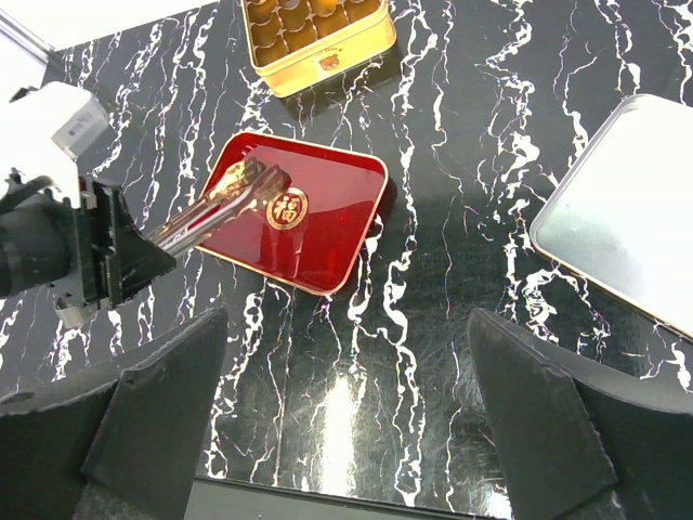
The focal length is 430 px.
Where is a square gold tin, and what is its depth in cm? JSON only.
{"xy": [311, 48], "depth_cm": 51.4}
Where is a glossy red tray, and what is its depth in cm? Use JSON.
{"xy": [301, 243], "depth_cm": 49.7}
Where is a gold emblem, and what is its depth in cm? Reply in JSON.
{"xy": [287, 208], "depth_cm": 51.9}
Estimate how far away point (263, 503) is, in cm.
42.5
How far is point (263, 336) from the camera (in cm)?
48.2
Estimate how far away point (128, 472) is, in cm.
8.4
